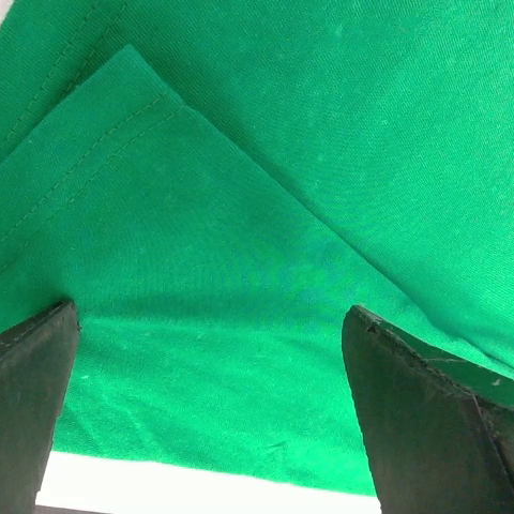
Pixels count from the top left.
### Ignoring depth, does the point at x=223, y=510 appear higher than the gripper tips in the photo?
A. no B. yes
A. no

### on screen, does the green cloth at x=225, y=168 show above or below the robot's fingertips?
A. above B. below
A. above

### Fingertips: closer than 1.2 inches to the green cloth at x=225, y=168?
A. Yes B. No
B. No

